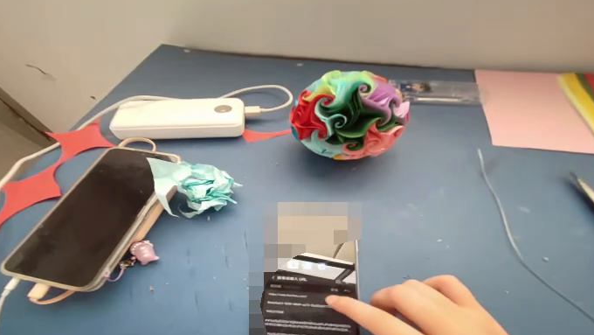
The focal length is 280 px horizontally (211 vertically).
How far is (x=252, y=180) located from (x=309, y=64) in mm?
320

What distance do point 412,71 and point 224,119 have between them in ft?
1.009

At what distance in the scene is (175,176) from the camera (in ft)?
0.775

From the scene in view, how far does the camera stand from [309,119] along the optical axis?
264 millimetres

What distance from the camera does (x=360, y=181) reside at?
300mm

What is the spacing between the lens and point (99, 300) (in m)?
0.182

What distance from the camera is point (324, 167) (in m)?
0.315

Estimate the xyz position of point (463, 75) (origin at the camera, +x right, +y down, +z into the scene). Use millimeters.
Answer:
(242, -169, 478)

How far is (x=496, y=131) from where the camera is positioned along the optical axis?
367 millimetres

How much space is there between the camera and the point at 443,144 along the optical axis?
0.349 meters

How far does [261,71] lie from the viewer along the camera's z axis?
0.486 meters

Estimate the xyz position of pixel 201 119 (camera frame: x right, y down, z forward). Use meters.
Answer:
(-0.111, -0.069, 0.341)

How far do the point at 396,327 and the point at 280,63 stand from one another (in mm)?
509

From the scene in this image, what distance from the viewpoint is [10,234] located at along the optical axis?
24.0 centimetres

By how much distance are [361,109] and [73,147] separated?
0.323m

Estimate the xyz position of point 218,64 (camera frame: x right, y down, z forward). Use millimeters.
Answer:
(-125, -204, 497)
